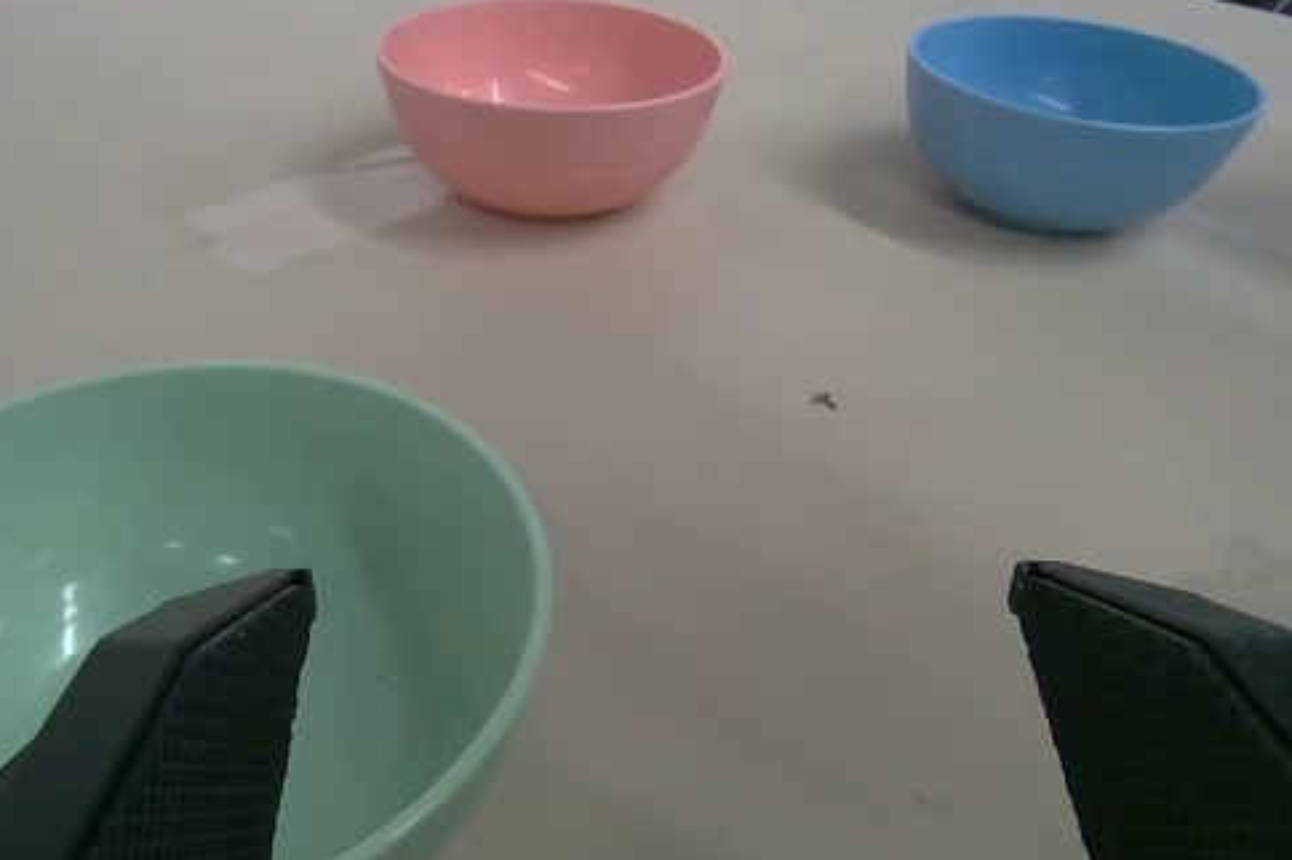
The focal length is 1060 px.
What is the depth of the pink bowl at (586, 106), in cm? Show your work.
Physical size ≈ 11.3 cm
Opposite edges: (393, 106), (714, 106)
Size in the image = 714 − 393 = 321 px
Distance from the camera = focal length × physical size / size in the image = 1060 × 11.3 / 321 = 37.3 cm
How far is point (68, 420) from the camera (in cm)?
21.6
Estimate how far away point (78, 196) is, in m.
0.393
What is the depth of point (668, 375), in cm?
31.7
